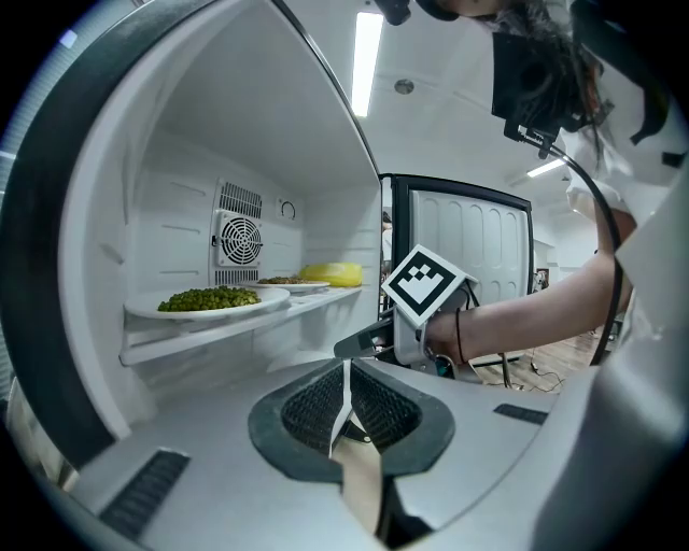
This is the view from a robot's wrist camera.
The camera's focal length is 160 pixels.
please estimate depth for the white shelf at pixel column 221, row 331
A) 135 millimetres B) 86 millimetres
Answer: B)
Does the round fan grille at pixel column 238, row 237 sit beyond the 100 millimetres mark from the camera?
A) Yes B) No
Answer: A)
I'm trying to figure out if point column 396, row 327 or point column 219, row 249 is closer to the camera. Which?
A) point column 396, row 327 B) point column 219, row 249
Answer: A)
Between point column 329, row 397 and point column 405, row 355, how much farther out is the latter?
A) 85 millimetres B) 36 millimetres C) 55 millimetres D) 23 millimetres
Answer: C)
